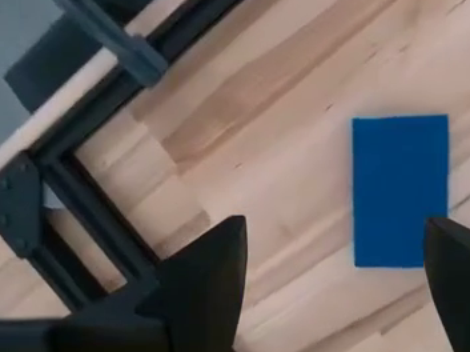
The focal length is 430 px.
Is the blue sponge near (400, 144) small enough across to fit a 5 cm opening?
no
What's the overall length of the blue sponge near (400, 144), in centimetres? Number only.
10.3
